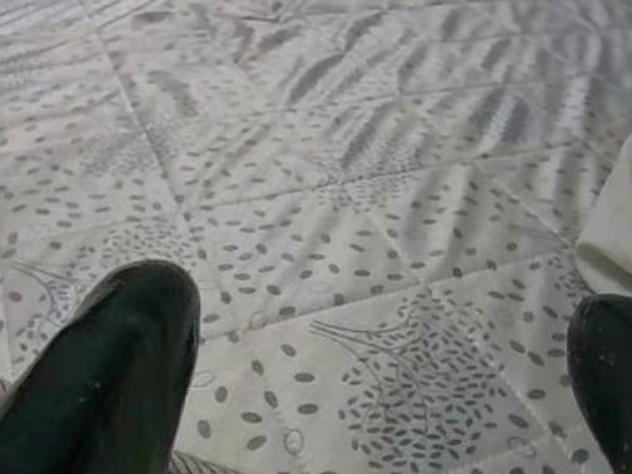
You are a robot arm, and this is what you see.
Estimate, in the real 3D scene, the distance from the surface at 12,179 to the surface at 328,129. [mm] ~208 millimeters
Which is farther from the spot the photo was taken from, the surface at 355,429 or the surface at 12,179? the surface at 12,179
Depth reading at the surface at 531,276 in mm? ~357 millimeters
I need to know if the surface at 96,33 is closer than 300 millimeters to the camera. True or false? false
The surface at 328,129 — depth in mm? ~476 millimeters
